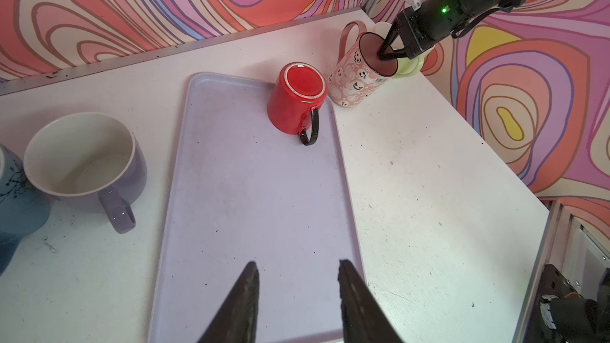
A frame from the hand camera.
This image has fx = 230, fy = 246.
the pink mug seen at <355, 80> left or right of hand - Right
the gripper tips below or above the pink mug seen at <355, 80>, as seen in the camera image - Below
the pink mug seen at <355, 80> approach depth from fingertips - 366 millimetres
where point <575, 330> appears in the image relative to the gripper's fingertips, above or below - Below
